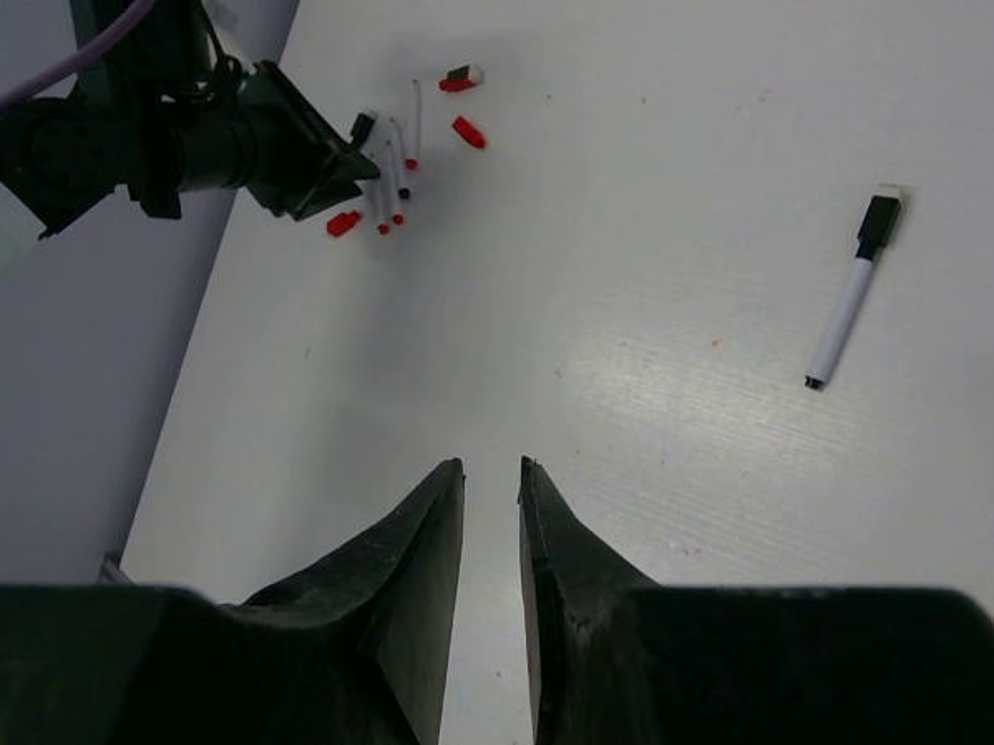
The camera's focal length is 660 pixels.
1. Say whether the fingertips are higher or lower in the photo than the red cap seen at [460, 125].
Lower.
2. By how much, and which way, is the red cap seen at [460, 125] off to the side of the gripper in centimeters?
Left by 4.0cm.
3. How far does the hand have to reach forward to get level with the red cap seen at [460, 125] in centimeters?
42.0cm.
